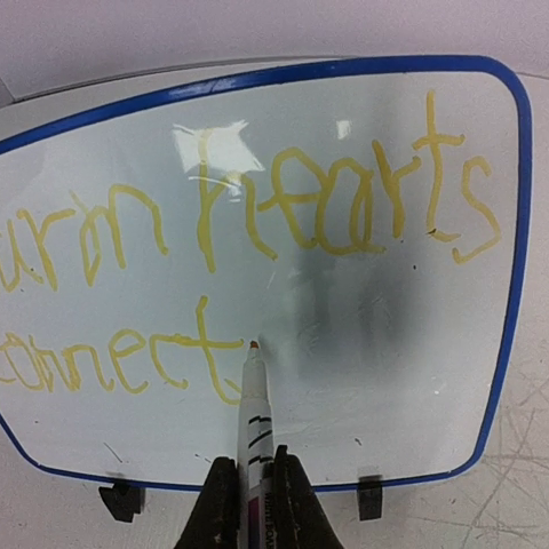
Ignoring sideways offset, the marker near 253,413 is ahead of the fingertips along the gripper's axis by 18 millimetres.
Getting the TCP in line with the marker near 253,413 takes 2 millimetres to the left and 4 millimetres up.
